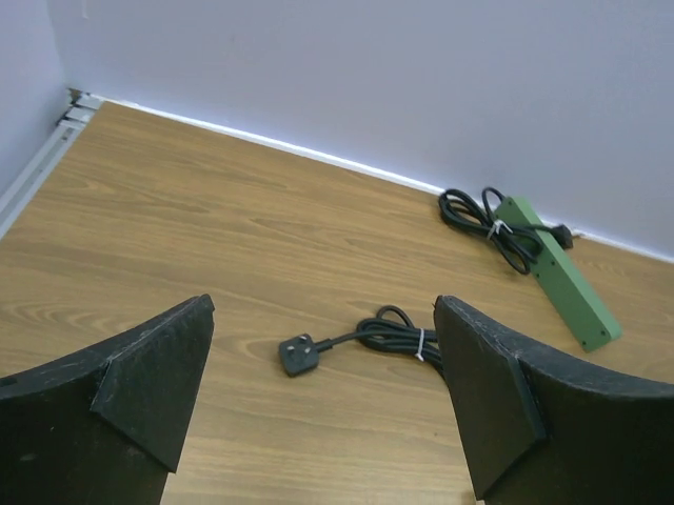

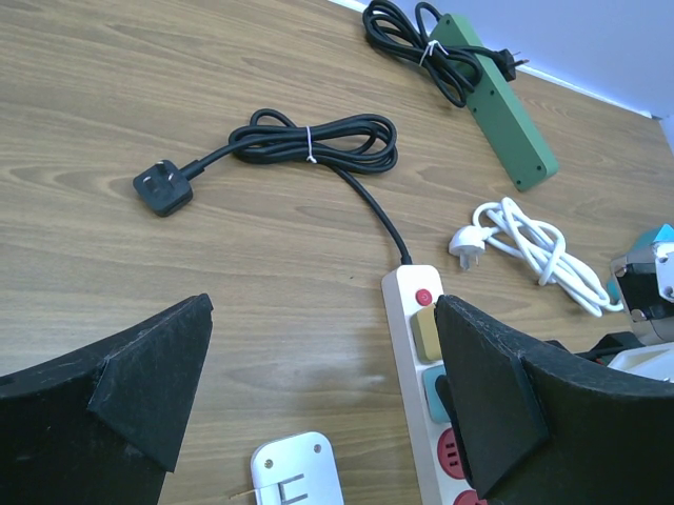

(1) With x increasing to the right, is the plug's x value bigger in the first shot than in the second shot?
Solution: No
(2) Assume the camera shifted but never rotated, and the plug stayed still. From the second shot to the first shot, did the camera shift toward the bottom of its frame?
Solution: No
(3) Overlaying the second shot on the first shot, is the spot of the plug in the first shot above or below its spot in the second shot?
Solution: Below
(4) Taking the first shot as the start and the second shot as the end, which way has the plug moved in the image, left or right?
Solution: Right
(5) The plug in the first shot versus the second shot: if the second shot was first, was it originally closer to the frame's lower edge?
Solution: No
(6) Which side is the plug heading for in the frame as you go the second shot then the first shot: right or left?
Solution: Left
